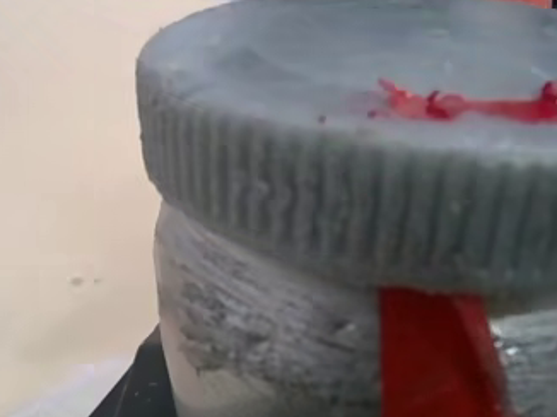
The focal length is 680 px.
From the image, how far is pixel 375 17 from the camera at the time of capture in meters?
0.071

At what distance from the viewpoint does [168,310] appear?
0.060 metres

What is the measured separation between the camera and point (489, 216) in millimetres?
51

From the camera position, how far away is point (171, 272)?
0.059 metres

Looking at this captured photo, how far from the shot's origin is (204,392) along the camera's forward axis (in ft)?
0.190

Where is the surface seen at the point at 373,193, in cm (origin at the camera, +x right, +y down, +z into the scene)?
(0.7, -0.1, 5.1)

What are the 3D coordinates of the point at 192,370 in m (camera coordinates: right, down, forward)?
(-0.007, 0.014, 0.058)

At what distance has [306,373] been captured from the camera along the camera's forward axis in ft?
0.174

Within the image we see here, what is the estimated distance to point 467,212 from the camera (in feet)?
0.169

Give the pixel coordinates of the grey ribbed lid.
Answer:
(450, 129)

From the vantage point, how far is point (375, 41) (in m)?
0.065
